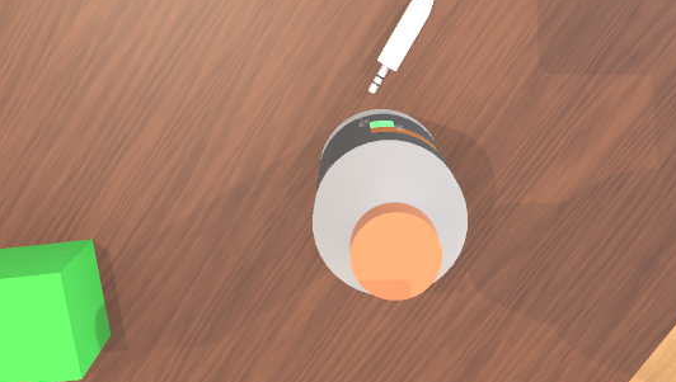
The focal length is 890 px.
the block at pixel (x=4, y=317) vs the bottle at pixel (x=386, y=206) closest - the bottle
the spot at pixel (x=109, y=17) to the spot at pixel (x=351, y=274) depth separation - 3.3 inches
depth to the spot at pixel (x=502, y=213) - 16.7 inches
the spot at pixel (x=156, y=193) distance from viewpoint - 16.7 inches
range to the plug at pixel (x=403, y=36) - 15.6 inches
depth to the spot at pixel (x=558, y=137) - 16.4 inches
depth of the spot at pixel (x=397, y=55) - 15.7 inches
